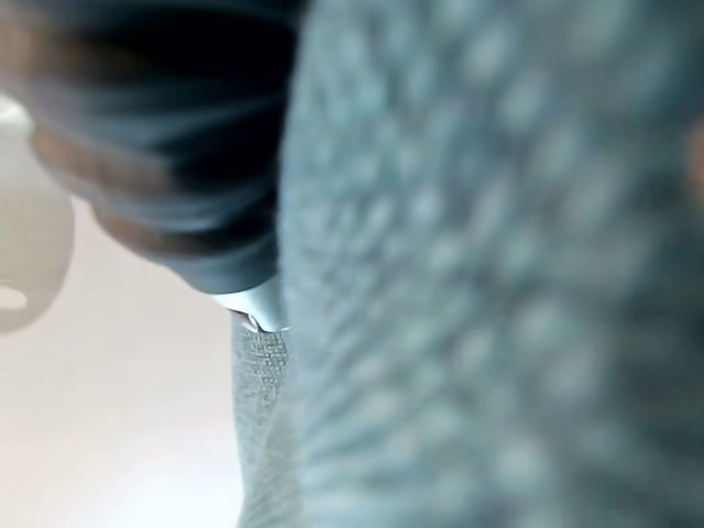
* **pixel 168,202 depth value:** 0.070 m.
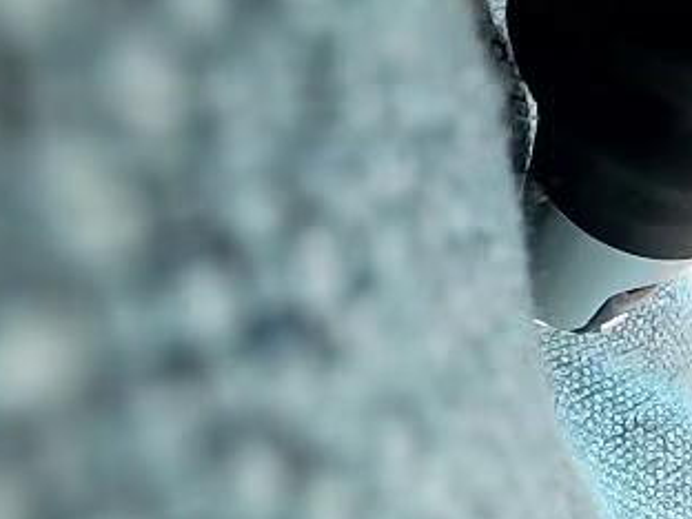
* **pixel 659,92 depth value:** 0.064 m.
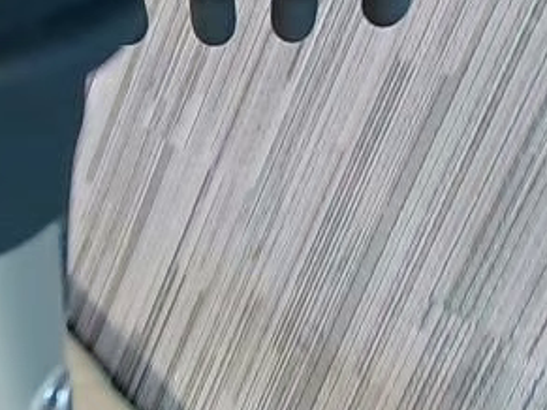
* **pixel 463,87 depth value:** 0.650 m.
